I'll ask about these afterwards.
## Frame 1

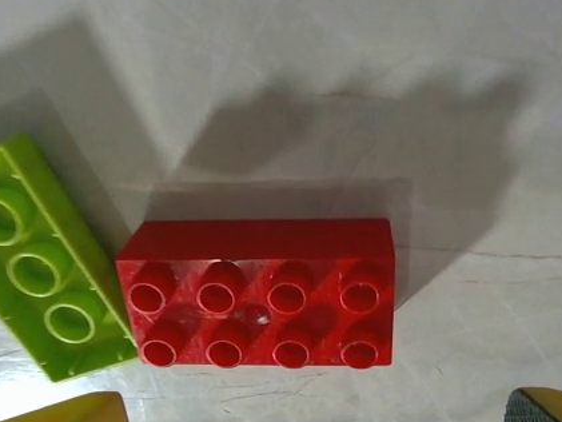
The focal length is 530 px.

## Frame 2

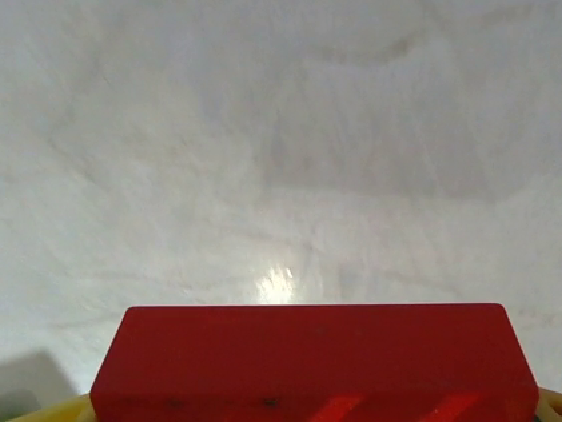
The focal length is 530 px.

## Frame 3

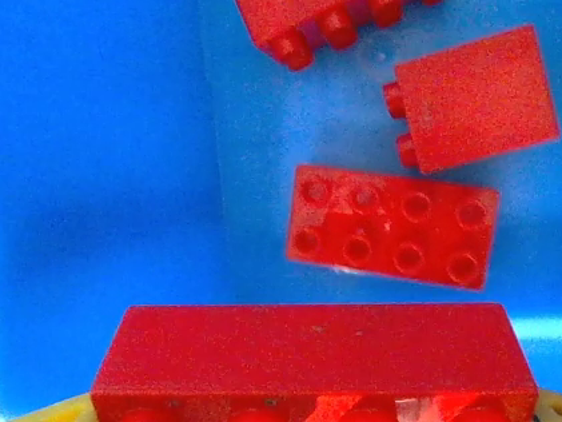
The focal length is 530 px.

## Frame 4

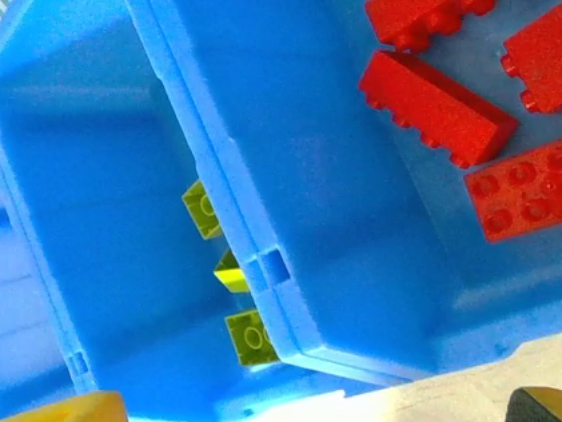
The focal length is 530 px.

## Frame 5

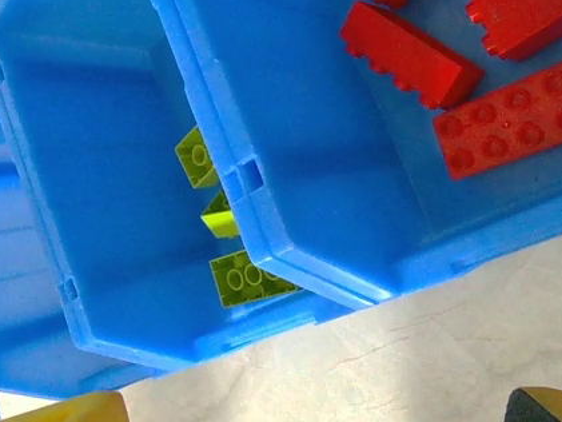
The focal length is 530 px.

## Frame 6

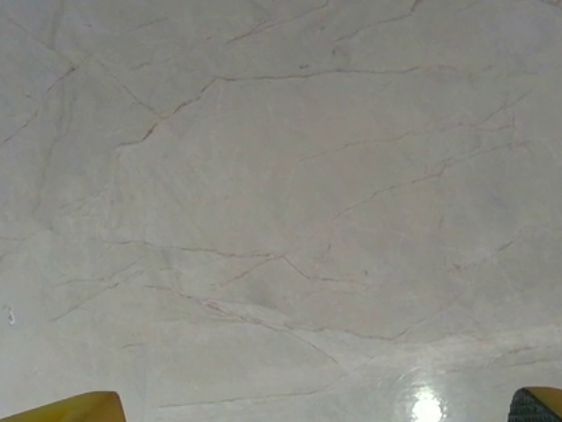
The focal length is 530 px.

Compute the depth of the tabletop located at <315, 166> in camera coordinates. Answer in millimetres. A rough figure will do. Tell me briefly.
Depth: 230 millimetres.

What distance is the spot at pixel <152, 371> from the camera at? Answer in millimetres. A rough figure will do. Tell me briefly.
The spot at pixel <152, 371> sits about 292 millimetres away.

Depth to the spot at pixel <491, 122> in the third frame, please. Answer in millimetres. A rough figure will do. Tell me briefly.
I'd estimate 142 millimetres.

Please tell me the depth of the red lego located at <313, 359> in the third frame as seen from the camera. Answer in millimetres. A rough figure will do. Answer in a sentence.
The red lego located at <313, 359> in the third frame sits about 76 millimetres away.

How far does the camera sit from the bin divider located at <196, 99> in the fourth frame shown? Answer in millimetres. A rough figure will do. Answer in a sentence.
The camera is 189 millimetres from the bin divider located at <196, 99> in the fourth frame shown.

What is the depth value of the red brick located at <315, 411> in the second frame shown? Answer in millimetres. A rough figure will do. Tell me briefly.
Close to 73 millimetres.

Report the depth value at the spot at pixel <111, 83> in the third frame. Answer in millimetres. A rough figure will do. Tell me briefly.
Estimated at 137 millimetres.

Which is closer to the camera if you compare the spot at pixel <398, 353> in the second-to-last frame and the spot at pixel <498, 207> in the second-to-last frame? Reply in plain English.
Should be the spot at pixel <498, 207> in the second-to-last frame.

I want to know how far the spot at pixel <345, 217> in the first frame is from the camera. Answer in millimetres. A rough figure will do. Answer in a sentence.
The spot at pixel <345, 217> in the first frame sits about 132 millimetres away.

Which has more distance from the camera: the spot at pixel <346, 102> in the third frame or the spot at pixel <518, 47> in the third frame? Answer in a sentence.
The spot at pixel <346, 102> in the third frame is the farther one.

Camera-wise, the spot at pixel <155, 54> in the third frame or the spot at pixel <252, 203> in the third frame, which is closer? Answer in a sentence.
That would be the spot at pixel <155, 54> in the third frame.

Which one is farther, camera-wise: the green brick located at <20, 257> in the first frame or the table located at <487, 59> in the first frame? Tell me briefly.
the green brick

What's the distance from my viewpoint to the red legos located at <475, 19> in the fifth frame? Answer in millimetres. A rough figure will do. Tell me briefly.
Approximately 218 millimetres.

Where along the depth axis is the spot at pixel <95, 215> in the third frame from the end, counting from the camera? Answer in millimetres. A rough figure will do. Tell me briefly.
311 millimetres, roughly.

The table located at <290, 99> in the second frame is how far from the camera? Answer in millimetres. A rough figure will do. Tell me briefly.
I'd estimate 130 millimetres.

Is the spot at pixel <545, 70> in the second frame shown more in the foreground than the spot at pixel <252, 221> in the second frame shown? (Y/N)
Y

